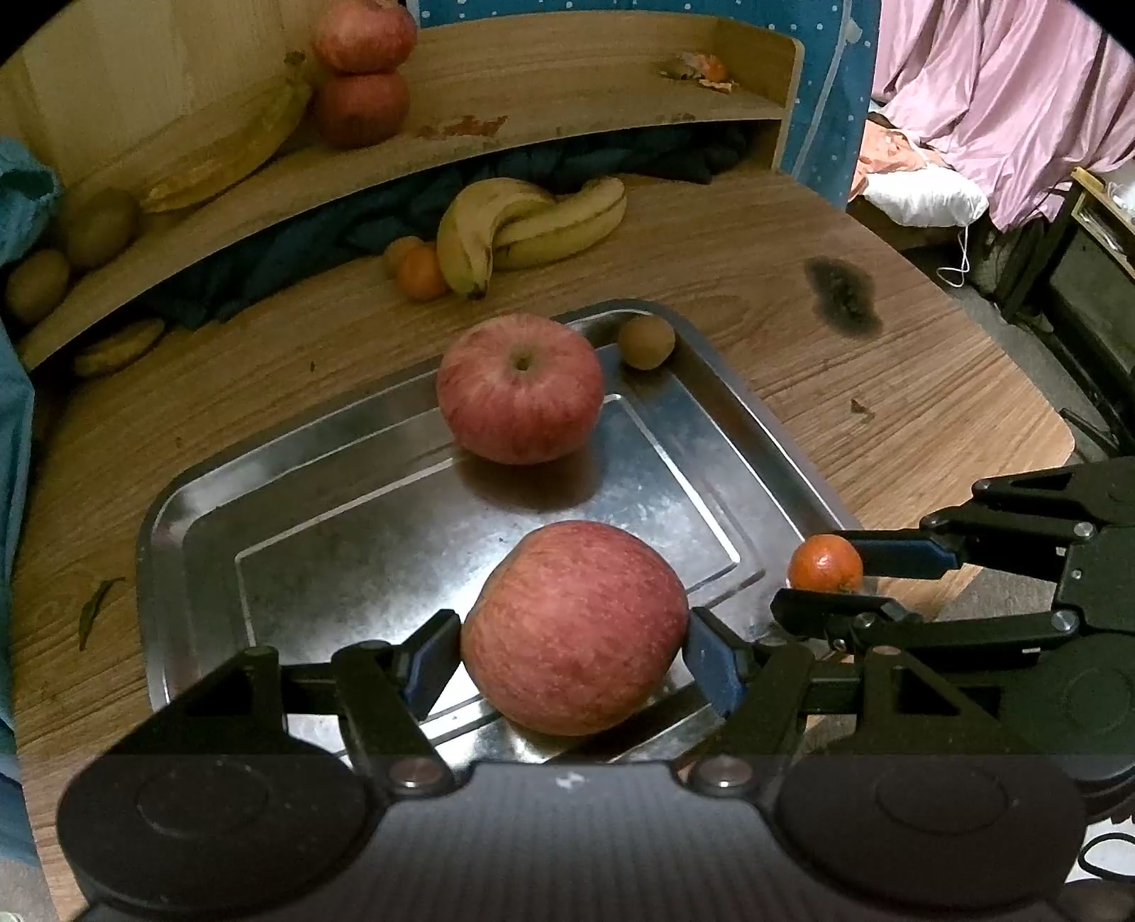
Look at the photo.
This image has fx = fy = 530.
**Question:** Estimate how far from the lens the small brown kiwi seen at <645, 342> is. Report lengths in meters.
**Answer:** 0.251 meters

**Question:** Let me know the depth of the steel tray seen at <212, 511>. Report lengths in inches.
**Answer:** 8.6 inches

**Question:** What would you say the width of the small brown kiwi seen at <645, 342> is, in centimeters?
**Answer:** 2.9 centimeters

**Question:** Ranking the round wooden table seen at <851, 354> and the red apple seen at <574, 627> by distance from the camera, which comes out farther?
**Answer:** The round wooden table

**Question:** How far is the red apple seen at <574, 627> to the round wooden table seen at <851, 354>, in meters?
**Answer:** 0.255 meters

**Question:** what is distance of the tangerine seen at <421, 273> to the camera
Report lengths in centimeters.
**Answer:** 27.6 centimeters

